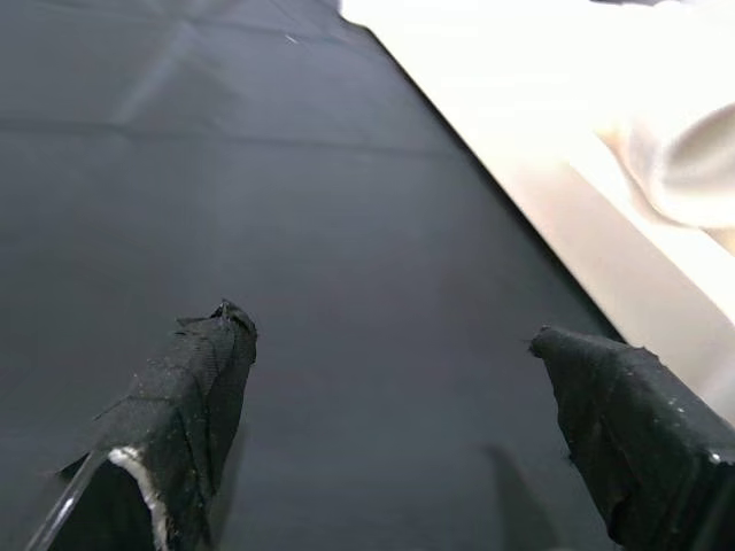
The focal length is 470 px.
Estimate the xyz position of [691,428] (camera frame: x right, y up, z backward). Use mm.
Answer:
(44, -21, -63)

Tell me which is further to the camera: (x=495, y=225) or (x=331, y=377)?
(x=495, y=225)

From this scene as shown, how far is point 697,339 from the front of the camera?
0.16 meters

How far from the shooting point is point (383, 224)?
0.799 feet

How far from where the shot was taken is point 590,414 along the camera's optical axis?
82mm

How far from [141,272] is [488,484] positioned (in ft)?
0.50

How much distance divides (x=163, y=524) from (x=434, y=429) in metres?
0.11

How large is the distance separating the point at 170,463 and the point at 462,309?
16.3 centimetres

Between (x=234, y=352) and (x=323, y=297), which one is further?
(x=323, y=297)

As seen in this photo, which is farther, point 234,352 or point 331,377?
point 331,377

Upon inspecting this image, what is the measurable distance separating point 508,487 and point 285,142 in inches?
8.76

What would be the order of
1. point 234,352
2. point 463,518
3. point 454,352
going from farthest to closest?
point 454,352, point 463,518, point 234,352

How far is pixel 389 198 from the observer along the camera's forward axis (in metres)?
0.26

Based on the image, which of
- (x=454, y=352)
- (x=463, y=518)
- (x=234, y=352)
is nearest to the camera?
(x=234, y=352)

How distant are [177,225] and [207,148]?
0.234 ft

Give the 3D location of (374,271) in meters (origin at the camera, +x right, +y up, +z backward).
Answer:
(0.002, 0.001, -0.220)

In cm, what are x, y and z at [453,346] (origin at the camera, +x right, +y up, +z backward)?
(3.4, -3.0, -19.5)

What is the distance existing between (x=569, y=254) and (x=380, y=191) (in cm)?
10.5

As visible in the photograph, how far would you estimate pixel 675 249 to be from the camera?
169 millimetres

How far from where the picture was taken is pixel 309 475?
0.13 m

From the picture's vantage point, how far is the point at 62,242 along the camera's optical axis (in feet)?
0.64

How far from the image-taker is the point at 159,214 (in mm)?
219

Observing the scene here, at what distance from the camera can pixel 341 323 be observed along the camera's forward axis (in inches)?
7.64
